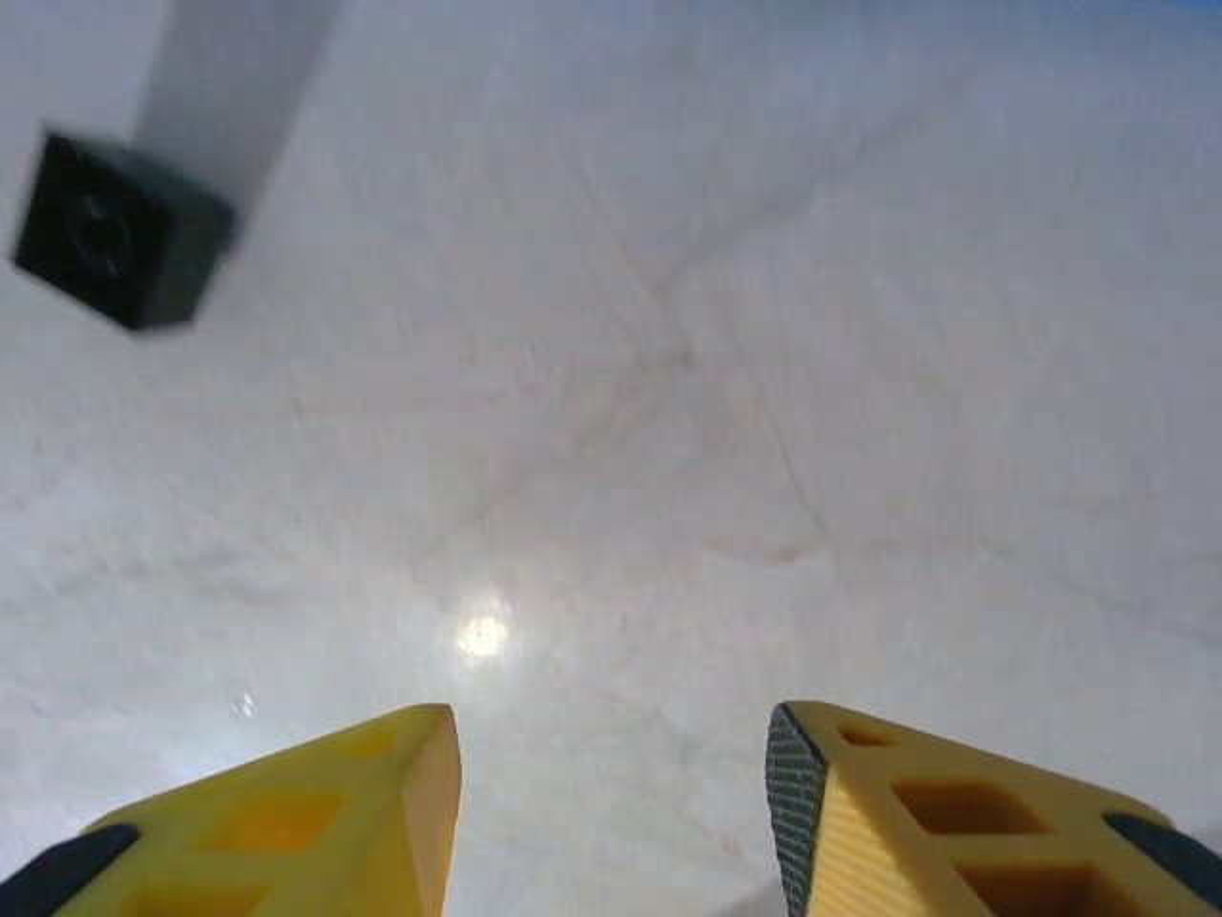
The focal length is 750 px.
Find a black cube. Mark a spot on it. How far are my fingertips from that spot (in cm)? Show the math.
Where the fingertips would meet: at (614, 744), depth ≈ 9.3 cm
Black cube: at (121, 234), depth ≈ 15.5 cm
Ahead = object depth - fingertip depth = 15.5 - 9.3 = 6.2 cm
Right of the fingertips ≈ -10.2 cm
Down from the fingertips ≈ -8.3 cm
Distance = sqrt(ahead^2 + right^2 + down^2) = sqrt(6.2^2 + (-10.2)^2 + (-8.3)^2) = 14.5 cm
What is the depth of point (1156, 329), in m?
0.160
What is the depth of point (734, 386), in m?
0.173
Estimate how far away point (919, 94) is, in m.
0.152
